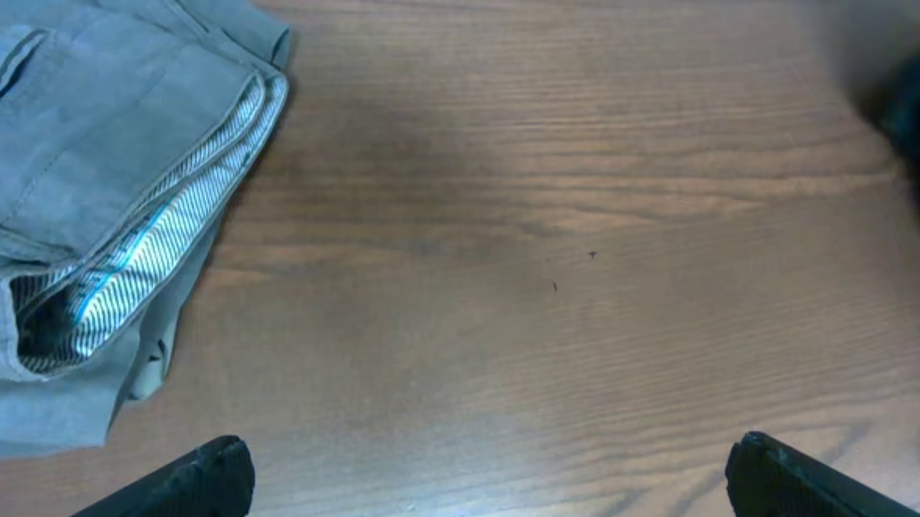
the grey garment at (130, 78) distance from fingertips = 28.6 centimetres.
